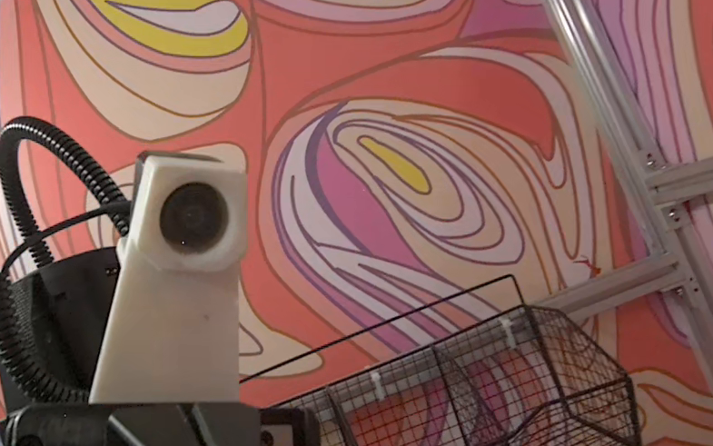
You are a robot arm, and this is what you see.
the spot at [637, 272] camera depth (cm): 77
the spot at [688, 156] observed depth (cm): 75
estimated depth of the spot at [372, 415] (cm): 71
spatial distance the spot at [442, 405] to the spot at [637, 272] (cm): 26
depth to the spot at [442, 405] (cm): 72
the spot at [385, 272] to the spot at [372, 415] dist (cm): 15
